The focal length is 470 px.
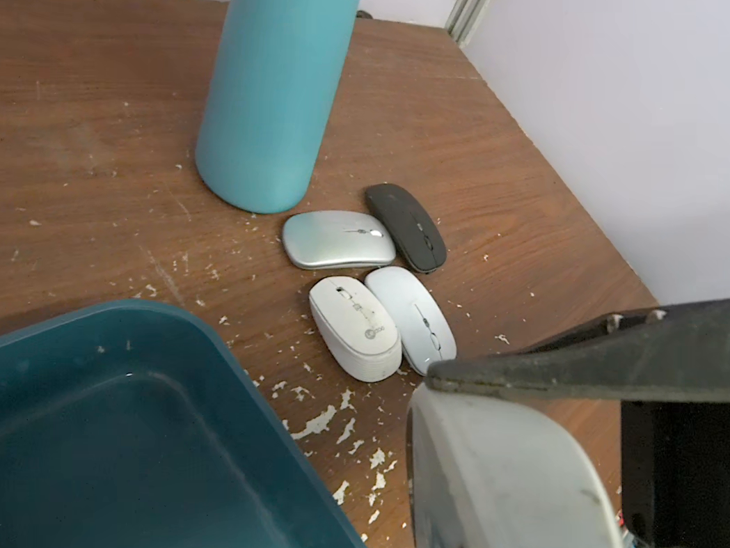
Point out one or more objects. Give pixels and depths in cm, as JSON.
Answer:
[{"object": "vase", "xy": [277, 65], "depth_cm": 34.4}, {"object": "black mouse", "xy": [406, 225], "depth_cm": 48.6}, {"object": "storage box", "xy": [85, 514], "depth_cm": 27.5}, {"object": "silver mouse", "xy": [339, 239], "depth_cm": 44.1}]

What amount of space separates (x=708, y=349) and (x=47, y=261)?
0.390 m

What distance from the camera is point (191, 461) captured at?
30.7 centimetres

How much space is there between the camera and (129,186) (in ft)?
1.361

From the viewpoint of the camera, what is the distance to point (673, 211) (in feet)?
2.150

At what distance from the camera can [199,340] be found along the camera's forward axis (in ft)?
0.980

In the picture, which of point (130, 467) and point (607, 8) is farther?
point (607, 8)

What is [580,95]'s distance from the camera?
2.353 feet

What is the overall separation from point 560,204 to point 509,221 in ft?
0.444

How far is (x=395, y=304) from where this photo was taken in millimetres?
419

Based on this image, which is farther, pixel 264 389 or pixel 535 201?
pixel 535 201

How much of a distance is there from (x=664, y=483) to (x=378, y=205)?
1.303 feet

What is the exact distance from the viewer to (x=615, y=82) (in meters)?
0.679

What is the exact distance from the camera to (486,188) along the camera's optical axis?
627 mm

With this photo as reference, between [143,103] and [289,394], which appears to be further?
[143,103]

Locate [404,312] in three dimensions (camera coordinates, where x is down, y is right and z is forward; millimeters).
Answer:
(34, 39, 416)

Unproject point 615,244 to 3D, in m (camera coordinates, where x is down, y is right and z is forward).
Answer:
(-0.045, 0.415, 0.725)

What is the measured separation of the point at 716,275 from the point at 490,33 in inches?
20.49
